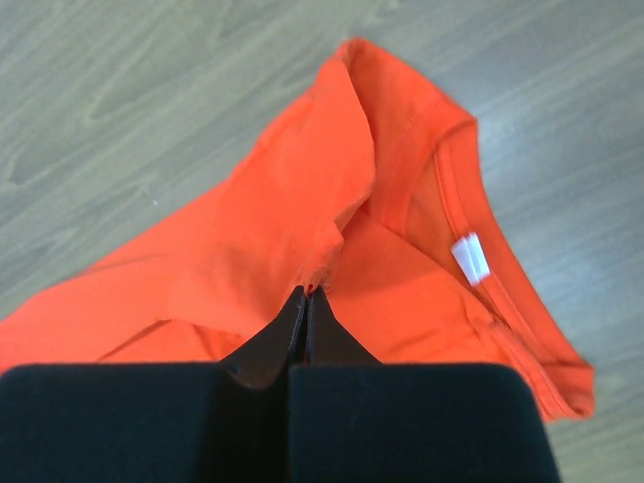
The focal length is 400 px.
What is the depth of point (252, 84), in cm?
29.4
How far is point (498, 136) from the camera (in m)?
0.256
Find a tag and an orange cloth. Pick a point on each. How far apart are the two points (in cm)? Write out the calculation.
Tag: at (468, 254), depth ≈ 25.2 cm
Orange cloth: at (354, 195), depth ≈ 24.2 cm
Gap in the image plane ≈ 8.2 cm
Depth gap = 25.2 - 24.2 = 1.0 cm
Distance = √(gap in the image plane² + depth gap²) = √(8.2² + 1.0²) = 8.3 cm
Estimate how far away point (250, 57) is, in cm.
29.2
